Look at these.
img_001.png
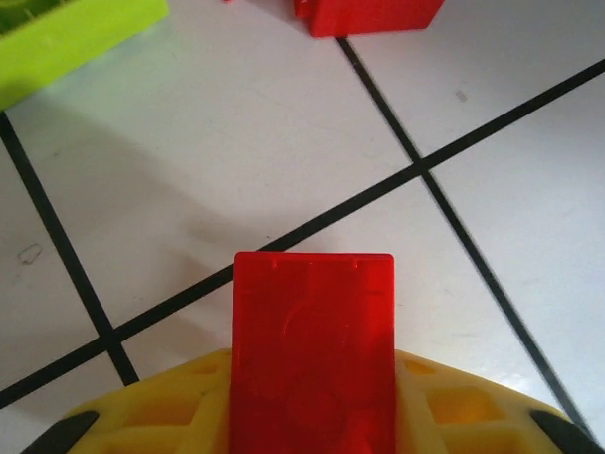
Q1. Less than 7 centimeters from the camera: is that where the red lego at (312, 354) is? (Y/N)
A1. Y

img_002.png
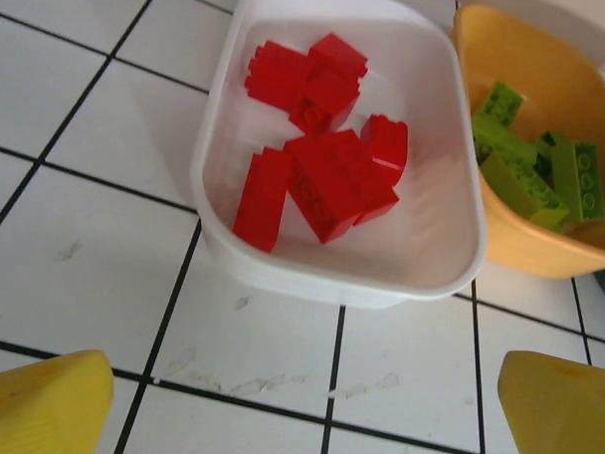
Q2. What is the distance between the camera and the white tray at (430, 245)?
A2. 25.7 centimeters

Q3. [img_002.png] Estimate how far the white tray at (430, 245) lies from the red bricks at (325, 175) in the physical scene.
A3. 8.2 centimeters

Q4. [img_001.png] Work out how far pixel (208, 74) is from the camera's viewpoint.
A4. 11.6 centimeters

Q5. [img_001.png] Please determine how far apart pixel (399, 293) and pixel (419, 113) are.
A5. 5.5 centimeters

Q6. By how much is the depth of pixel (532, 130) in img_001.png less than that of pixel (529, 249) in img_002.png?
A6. 14.0 centimeters

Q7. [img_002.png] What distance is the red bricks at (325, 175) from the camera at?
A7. 24.6 centimeters

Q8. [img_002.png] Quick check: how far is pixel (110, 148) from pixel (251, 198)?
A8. 10.0 centimeters

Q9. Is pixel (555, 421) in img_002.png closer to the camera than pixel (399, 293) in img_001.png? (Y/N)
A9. Y

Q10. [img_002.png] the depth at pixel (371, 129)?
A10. 29.4 centimeters

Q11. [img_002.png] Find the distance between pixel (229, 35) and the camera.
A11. 23.4 centimeters

